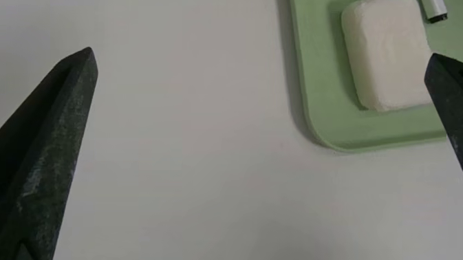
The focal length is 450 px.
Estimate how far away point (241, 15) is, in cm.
33.4
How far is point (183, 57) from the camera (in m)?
0.318
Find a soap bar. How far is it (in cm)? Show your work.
Location: (383, 29)
Edges: (349, 60), (428, 45)
Size in pixels = sqrt((428 - 349)**2 + (60 - 45)**2) = 80 px
Actual size ~ 6.2 cm
Distance = focal length * actual size / size in pixels = 450 * 6.2 / 80 = 34.9 cm
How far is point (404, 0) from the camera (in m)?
0.340
